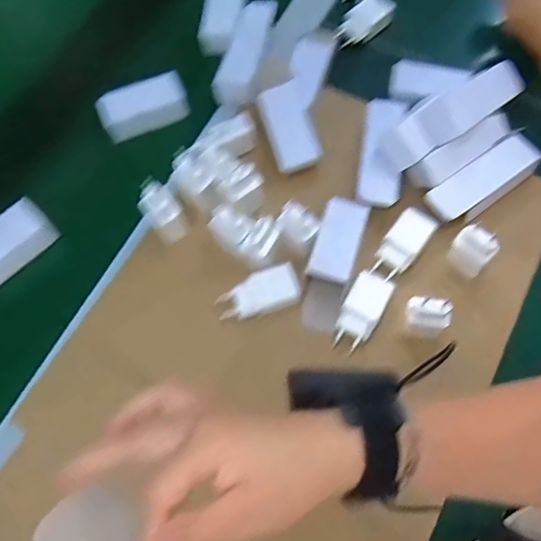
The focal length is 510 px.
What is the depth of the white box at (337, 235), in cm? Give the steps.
Edges: (351, 200), (325, 281)
True size ≈ 8.7 cm
Size in the image = √((351 − 325)² + (281 − 200)²) = 85 px
Depth = focal length × true size ÷ size in the image = 510 × 8.7 ÷ 85 = 52.2 cm
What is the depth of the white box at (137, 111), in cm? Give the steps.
Edges: (100, 122), (185, 92)
True size ≈ 10.8 cm
Size in the image = √((185 − 100)² + (122 − 92)²) = 90 px
Depth = focal length × true size ÷ size in the image = 510 × 10.8 ÷ 90 = 61.2 cm
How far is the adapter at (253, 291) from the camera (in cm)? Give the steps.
Edges: (215, 303), (297, 277)
True size ≈ 8.6 cm
Size in the image = √((297 − 215)² + (303 − 277)²) = 86 px
Depth = focal length × true size ÷ size in the image = 510 × 8.6 ÷ 86 = 51.0 cm
